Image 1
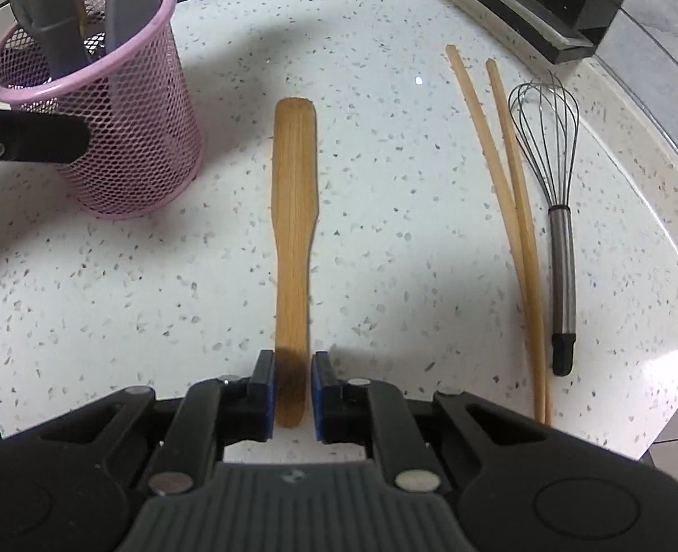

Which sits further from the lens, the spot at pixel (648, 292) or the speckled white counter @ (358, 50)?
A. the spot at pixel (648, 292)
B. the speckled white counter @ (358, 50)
B
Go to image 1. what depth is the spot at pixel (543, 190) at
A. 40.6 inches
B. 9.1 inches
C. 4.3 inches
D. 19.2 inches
B
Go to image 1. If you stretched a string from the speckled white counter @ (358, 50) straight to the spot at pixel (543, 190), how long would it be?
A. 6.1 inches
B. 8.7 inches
A
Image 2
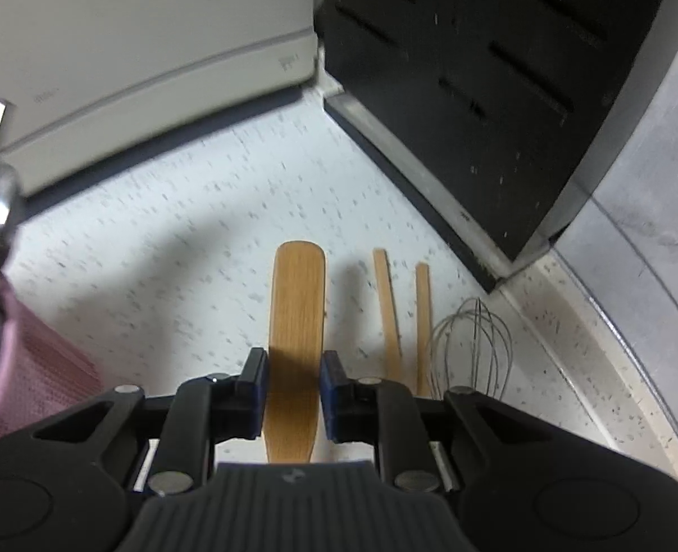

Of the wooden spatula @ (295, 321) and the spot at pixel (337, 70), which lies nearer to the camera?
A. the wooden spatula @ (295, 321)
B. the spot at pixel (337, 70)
A
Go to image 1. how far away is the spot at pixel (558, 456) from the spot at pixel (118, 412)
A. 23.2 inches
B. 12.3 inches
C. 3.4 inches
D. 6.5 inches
C
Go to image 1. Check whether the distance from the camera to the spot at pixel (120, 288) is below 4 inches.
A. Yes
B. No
B
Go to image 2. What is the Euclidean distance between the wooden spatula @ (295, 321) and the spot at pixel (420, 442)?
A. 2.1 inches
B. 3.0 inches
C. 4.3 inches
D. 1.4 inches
B
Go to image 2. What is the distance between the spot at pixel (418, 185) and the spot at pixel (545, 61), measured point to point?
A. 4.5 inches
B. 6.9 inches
A
